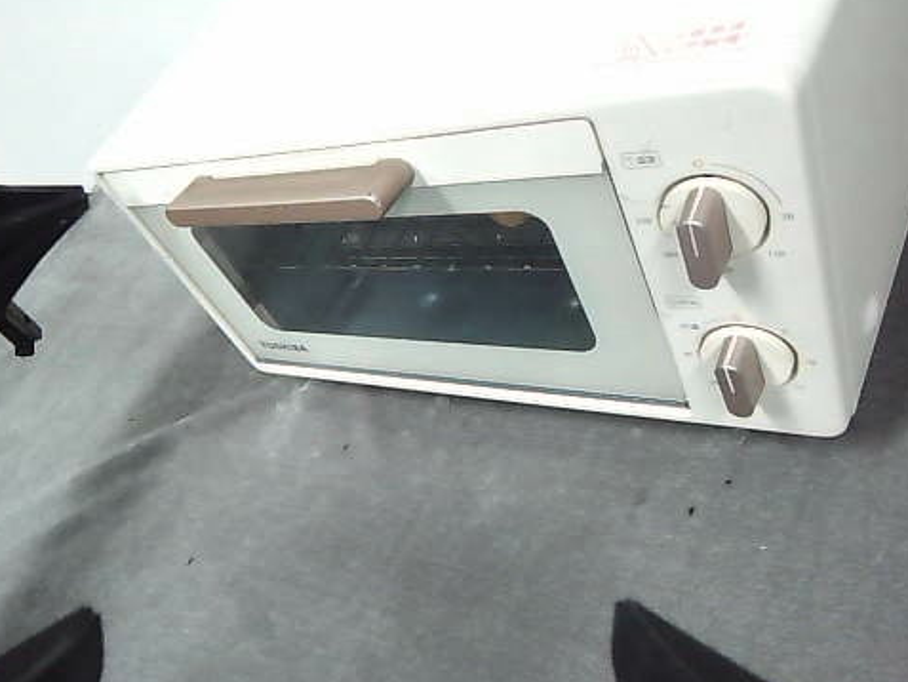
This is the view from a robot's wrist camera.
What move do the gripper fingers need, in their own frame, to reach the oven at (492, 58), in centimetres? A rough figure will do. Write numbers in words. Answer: right: five centimetres, then up: eight centimetres, then forward: twenty-six centimetres
